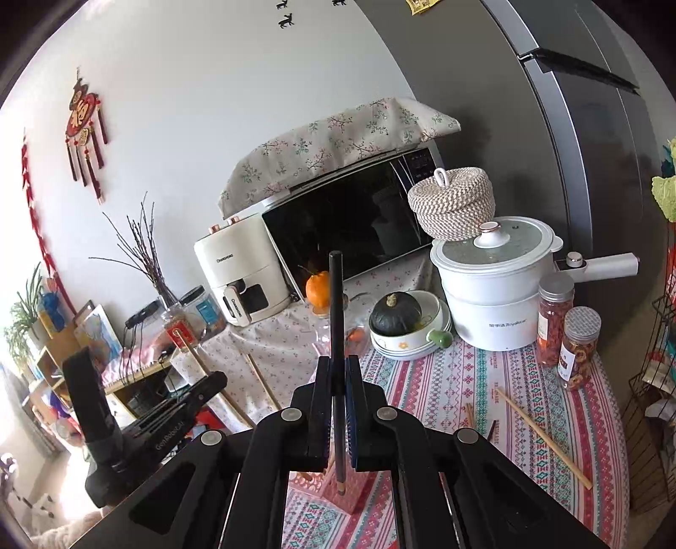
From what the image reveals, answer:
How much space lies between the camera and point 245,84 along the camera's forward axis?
0.656 m

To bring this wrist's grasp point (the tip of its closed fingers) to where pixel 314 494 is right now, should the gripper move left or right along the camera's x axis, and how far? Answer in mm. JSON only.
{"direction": "left", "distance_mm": 29}

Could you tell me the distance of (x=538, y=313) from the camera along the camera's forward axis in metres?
0.303

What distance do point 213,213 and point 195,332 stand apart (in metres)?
0.429

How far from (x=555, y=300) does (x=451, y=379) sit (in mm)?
220

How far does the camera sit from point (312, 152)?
502 mm

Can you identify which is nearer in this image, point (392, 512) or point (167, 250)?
point (392, 512)

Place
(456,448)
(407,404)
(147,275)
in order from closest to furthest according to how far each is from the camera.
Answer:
(456,448) → (407,404) → (147,275)

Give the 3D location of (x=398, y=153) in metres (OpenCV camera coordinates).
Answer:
(0.139, -0.340, 0.538)

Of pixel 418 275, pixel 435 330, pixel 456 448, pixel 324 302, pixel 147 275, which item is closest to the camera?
pixel 456 448

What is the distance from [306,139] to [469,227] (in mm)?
381

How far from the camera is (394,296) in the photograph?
0.480 m

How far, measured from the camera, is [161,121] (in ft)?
2.165

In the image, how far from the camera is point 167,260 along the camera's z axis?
876 mm

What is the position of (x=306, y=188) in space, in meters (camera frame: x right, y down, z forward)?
(-0.075, -0.247, 0.551)

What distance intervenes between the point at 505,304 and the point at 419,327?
174 millimetres

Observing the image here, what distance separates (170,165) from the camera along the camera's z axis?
2.431ft

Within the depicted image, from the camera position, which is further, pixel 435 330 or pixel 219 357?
pixel 219 357

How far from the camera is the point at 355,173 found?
548mm

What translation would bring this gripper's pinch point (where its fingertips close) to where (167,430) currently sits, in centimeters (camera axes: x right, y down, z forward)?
(-12.0, 5.6, 0.3)

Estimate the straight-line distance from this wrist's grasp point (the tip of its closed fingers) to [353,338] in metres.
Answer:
0.473

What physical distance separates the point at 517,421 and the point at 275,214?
2.011 feet

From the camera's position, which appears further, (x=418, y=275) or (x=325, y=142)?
(x=418, y=275)

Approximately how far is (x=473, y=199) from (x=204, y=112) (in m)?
0.940

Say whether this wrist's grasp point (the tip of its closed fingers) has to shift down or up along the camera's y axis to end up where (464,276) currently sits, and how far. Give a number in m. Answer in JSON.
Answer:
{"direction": "up", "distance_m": 0.067}

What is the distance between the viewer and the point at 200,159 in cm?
75.3

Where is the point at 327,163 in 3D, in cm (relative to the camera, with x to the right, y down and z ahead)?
(-2.7, -29.3, 51.6)
